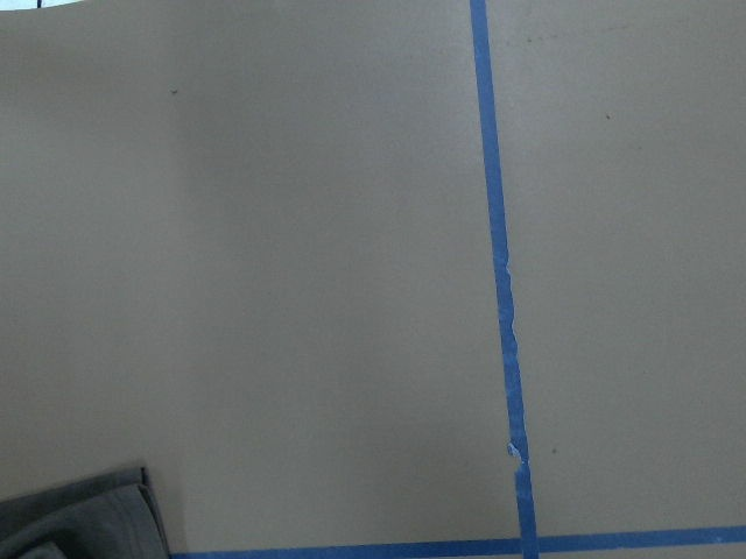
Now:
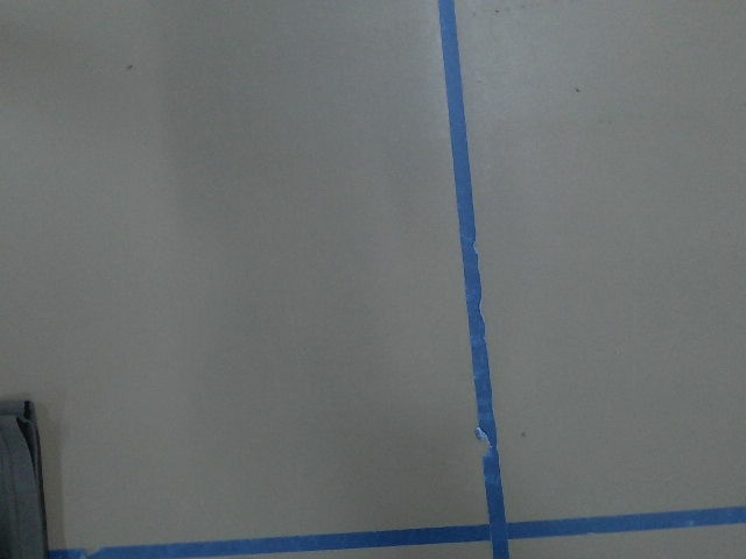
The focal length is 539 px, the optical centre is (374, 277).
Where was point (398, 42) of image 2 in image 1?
[433, 70]
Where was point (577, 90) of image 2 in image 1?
[608, 117]
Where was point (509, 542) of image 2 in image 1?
[540, 555]
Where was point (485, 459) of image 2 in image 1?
[517, 474]
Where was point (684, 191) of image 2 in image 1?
[713, 216]
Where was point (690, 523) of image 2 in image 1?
[718, 540]
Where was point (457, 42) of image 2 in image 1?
[491, 70]
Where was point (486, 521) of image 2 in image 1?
[517, 534]
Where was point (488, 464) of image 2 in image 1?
[520, 479]
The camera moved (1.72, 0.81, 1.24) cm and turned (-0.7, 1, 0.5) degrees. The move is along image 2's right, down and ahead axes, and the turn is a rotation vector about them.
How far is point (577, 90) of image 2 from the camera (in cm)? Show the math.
Match in image 1: (608, 117)
Lens distortion: small
Corrected for the turn = (608, 117) rotated by (0.7, -1, -0.5) degrees = (596, 109)
Parallax in x = 596 − 577 = 19 px
Pixels from centre = 596 − 374 = 222 px
Depth = (focal length × move right − pixels from centre × move ahead) ÷ parallax = (539 × 1.72 − 222 × 1.24) ÷ 19 = (927.08 − 275.28) ÷ 19 = 651.8 ÷ 19 = 34.3 cm
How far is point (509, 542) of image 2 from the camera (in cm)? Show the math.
Match in image 1: (540, 555)
Lens distortion: small
Corrected for the turn = (540, 555) rotated by (0.7, -1, -0.5) degrees = (531, 544)
Parallax in x = 531 − 509 = 22 px
Pixels from centre = 531 − 374 = 157 px
Depth = (focal length × move right − pixels from centre × move ahead) ÷ parallax = (539 × 1.72 − 157 × 1.24) ÷ 22 = (927.08 − 194.68) ÷ 22 = 732.4 ÷ 22 = 33.3 cm
